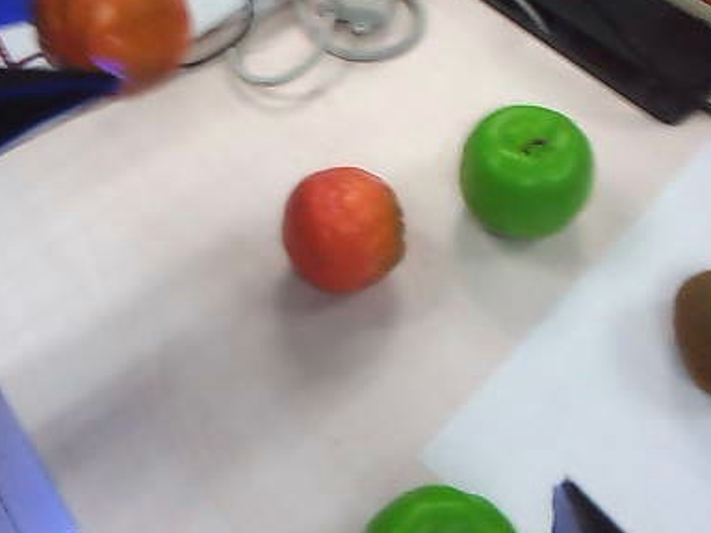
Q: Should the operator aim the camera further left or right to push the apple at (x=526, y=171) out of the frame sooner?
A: left
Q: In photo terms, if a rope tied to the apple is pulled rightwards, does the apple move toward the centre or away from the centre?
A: away from the centre
